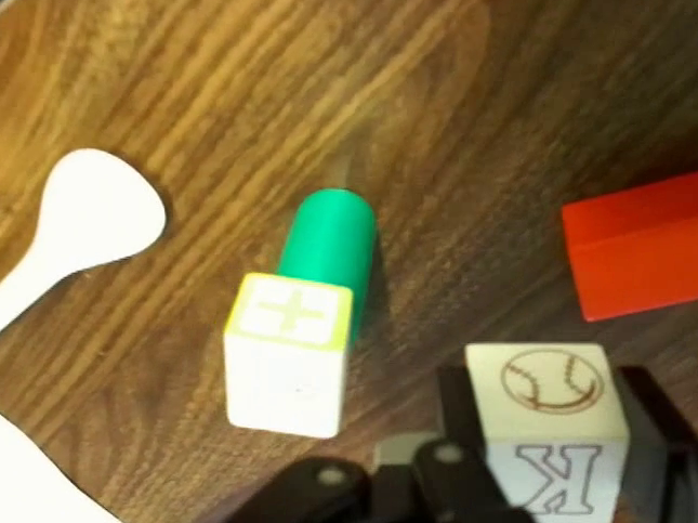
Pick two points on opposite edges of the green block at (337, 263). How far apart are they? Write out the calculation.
Real size ≈ 2.8 cm
Edges: (284, 250), (373, 273)
Size in the image = √((373 - 284)² + (273 - 250)²) = 92 px
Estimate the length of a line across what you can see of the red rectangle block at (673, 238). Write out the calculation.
Real size ≈ 3.9 cm
Edges: (661, 181), (688, 303)
Size in the image = √((688 - 661)² + (303 - 181)²) = 125 px
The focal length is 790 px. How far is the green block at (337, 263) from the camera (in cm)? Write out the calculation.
Depth = focal length × real size / size in the image = 790 × 2.8 / 92 = 24.0 cm
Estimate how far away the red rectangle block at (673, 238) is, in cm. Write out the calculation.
Depth = focal length × real size / size in the image = 790 × 3.9 / 125 = 24.6 cm
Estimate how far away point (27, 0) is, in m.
0.235
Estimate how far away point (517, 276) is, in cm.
28.1
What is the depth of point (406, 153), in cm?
25.5
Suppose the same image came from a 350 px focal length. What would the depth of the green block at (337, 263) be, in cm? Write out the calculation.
Depth = focal length × real size / size in the image = 350 × 2.8 / 92 = 10.7 cm
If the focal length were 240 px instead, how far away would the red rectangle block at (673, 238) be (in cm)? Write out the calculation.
Depth = focal length × real size / size in the image = 240 × 3.9 / 125 = 7.5 cm
